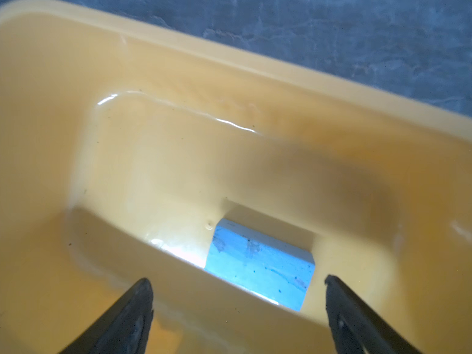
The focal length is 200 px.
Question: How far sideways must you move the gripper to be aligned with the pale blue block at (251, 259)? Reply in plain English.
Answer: Approximately 0.7 cm to the right.

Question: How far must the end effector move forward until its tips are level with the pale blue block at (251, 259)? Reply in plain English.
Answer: Approximately 2.3 cm.

